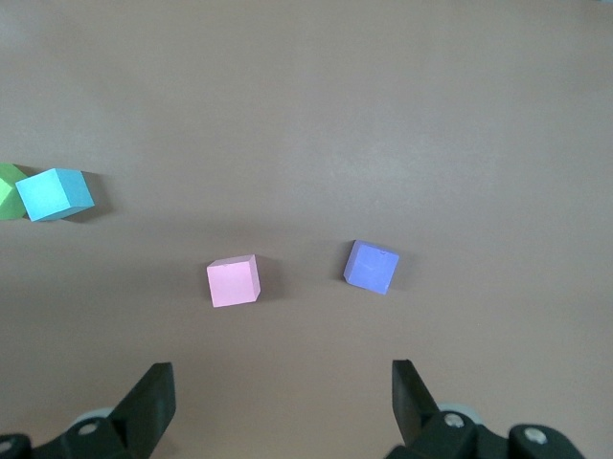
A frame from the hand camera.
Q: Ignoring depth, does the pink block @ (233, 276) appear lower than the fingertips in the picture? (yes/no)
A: No.
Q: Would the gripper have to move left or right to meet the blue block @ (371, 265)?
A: Should be right.
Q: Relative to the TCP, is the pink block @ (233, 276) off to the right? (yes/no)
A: no
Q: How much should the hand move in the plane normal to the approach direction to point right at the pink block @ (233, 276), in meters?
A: Move the gripper 0.09 meters to the left and 0.05 meters down.
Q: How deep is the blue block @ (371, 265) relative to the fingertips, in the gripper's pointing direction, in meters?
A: Still 0.35 meters.
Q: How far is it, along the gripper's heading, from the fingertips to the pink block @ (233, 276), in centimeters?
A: 36 centimeters from the fingertips.
